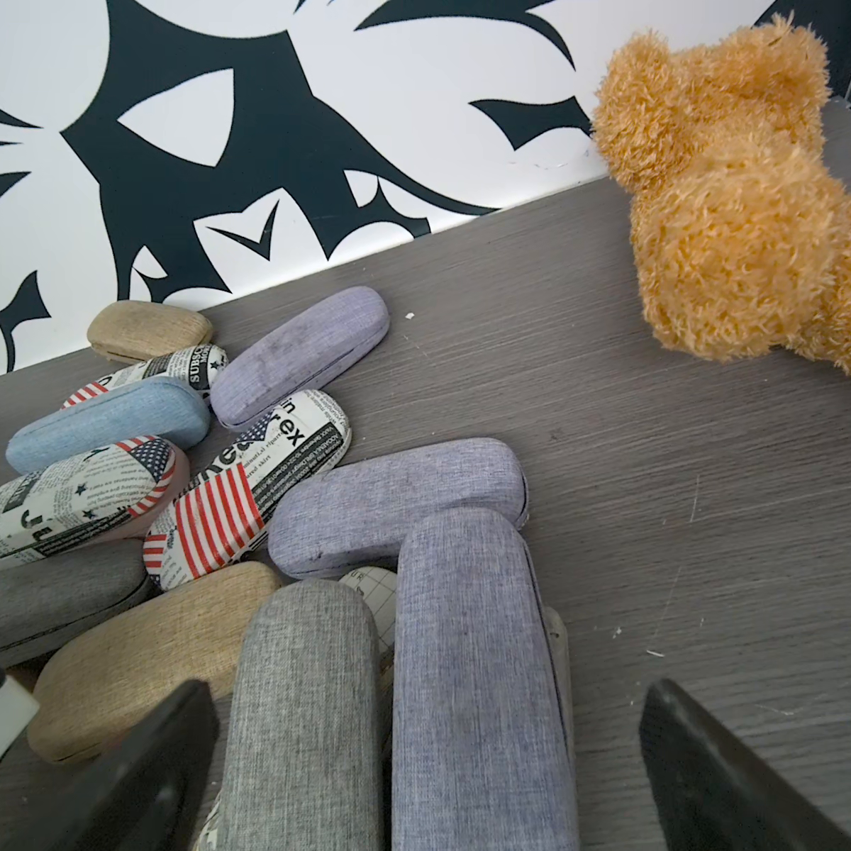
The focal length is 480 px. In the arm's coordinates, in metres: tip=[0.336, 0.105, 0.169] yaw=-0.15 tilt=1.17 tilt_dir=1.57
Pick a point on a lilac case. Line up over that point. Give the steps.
Lilac case: at (471, 662)
Going straight down, the gripper lands at: (525, 762)
Offset right in the image: about -0.017 m
Offset up in the image: about 0.030 m
Image right, in the arm's axes = (cos(yaw), sin(yaw)) = (cos(-0.15), sin(-0.15)) = (0.989, -0.149)
Image up, in the arm's axes = (-sin(yaw), cos(yaw)) = (0.149, 0.989)
Move = offset right * image right + offset up * image up = -0.017 * (0.989, -0.149) + 0.030 * (0.149, 0.989) = (-0.012, 0.032) m
Target = tip + move = (0.336, 0.105) + (-0.012, 0.032) = (0.324, 0.137) m
Distance to move = sqrt((-0.012)^2 + 0.032^2) = 0.034 m
Lined up to begin with (within 0.02 m)? 0.034 >= 0.02, so no
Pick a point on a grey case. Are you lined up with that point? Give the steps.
Grey case: at (302, 700)
Going straight down, the gripper lands at: (525, 762)
Offset right in the image: about -0.083 m
Offset up in the image: about 0.020 m
Image right, in the arm's axes = (cos(yaw), sin(yaw)) = (cos(-0.15), sin(-0.15)) = (0.989, -0.149)
Image up, in the arm's axes = (-sin(yaw), cos(yaw)) = (0.149, 0.989)
Move = offset right * image right + offset up * image up = -0.083 * (0.989, -0.149) + 0.020 * (0.149, 0.989) = (-0.079, 0.032) m
Target = tip + move = (0.336, 0.105) + (-0.079, 0.032) = (0.257, 0.137) m
Distance to move = sqrt((-0.079)^2 + 0.032^2) = 0.085 m
Lined up (within 0.02 m)? 0.085 >= 0.02, so no
